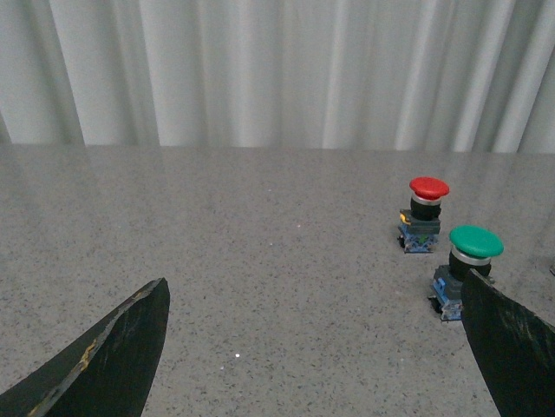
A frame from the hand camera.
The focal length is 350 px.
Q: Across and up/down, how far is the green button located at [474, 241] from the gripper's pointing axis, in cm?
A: right by 14 and down by 8
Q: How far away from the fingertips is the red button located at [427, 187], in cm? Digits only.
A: 28
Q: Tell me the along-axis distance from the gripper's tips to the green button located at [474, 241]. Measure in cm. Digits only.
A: 14
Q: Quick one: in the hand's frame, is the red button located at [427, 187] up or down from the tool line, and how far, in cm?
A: down by 8
